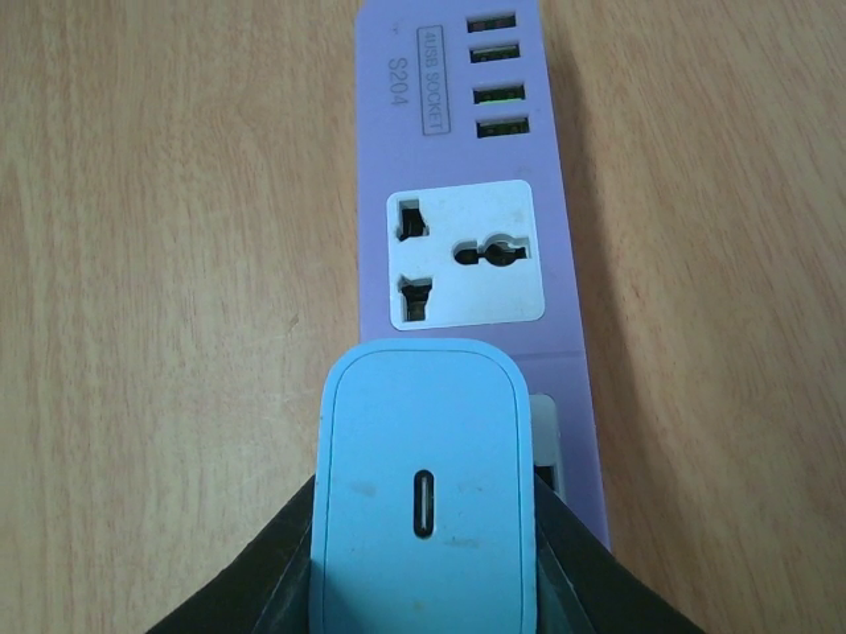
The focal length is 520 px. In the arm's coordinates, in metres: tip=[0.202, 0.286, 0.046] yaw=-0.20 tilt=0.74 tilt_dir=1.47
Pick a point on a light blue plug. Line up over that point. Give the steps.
Light blue plug: at (424, 525)
Spot straight below the gripper: (422, 497)
Offset right in the image ≈ 0.003 m
Offset up in the image ≈ -0.001 m
Image right, in the arm's axes = (cos(yaw), sin(yaw)) = (cos(-0.20), sin(-0.20)) = (0.980, -0.199)
Image up, in the arm's axes = (-sin(yaw), cos(yaw)) = (0.199, 0.980)
Move = offset right · image right + offset up · image up = 0.003 · (0.980, -0.199) + (-0.001) · (0.199, 0.980) = (0.003, -0.002) m
Goal = tip + move = (0.202, 0.286) + (0.003, -0.002) = (0.205, 0.284) m
Distance to move = √(0.003² + (-0.002)²) = 0.004 m
Lined up to begin with (within 0.02 m)? 0.004 < 0.02, so yes
